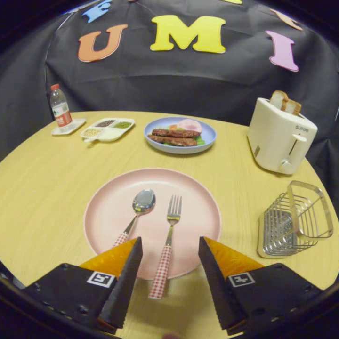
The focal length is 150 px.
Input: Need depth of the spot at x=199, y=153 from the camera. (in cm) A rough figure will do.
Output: 37 cm
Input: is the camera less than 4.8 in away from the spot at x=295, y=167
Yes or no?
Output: no
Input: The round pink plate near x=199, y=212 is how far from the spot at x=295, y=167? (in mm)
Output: 287 mm
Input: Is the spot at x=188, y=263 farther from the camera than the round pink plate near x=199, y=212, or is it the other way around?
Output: the round pink plate near x=199, y=212
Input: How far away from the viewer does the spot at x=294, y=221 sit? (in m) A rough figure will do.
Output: 0.11 m
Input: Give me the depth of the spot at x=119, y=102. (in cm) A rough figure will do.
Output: 70 cm
